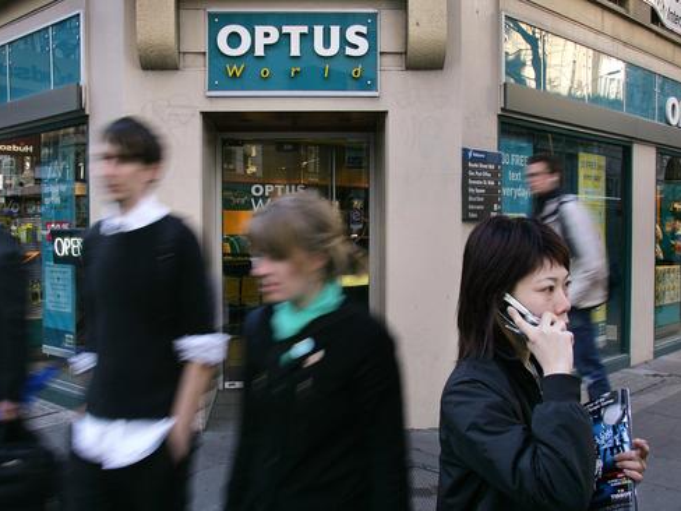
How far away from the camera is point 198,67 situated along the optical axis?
572 cm

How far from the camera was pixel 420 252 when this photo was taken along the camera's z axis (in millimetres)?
5939

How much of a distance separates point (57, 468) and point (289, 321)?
1693 mm

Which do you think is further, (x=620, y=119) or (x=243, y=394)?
(x=620, y=119)

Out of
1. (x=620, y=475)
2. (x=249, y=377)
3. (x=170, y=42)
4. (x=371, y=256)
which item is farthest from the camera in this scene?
(x=371, y=256)

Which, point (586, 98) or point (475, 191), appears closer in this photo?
point (475, 191)

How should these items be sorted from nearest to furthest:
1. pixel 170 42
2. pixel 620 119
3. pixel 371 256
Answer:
pixel 170 42 → pixel 371 256 → pixel 620 119

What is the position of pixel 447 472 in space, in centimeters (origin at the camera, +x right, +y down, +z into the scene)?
(25, 52, 165)

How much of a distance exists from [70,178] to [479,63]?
411cm

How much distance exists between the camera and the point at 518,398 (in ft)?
5.34

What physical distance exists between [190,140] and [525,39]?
340 cm

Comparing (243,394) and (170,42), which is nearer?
(243,394)

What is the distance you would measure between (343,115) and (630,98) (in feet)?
13.8

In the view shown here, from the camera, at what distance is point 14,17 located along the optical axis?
6.98 m

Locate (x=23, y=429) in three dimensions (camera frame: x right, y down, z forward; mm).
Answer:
(-1467, 803, 3128)

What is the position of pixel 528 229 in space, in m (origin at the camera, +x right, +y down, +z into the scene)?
(0.47, -0.06, 1.73)

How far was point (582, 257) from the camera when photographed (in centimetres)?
460

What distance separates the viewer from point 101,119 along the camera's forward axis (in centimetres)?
606

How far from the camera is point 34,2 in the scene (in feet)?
22.1

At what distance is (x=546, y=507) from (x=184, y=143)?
485 centimetres

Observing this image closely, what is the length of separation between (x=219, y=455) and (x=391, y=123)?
304 centimetres

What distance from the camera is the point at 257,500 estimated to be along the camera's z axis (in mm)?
1892

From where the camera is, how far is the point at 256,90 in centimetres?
575
